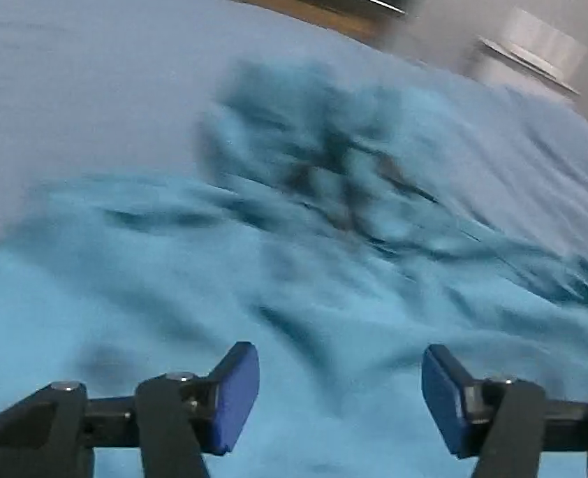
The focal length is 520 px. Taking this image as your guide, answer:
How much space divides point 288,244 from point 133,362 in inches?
7.17

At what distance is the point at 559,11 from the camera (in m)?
1.707

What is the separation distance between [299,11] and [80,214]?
1.543 meters

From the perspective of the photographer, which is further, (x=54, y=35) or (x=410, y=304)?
(x=54, y=35)

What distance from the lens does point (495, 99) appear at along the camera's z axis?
3.463 feet

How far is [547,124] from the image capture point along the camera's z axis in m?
0.991

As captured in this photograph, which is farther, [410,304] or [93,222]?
[410,304]

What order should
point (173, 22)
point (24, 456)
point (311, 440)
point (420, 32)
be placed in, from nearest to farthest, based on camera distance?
point (24, 456) → point (311, 440) → point (173, 22) → point (420, 32)

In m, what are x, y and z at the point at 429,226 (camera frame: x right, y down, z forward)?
(0.139, -0.013, 0.523)

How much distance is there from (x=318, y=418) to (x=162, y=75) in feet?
1.647

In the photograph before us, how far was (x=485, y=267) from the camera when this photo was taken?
0.485 meters

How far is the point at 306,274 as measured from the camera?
16.07 inches

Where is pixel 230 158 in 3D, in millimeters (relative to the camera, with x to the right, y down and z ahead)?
(-62, -78, 503)

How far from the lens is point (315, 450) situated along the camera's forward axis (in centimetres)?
28.4

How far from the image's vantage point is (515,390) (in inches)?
3.80

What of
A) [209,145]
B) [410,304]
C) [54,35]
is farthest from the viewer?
[54,35]

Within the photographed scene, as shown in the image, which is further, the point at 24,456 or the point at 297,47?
the point at 297,47

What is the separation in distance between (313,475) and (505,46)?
1953mm

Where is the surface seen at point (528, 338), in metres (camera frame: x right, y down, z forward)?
(0.199, 0.086, 0.408)

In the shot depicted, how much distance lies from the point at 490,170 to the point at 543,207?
0.103m

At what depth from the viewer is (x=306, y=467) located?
0.271 metres

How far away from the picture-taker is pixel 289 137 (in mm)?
537

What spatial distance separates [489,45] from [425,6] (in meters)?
0.283
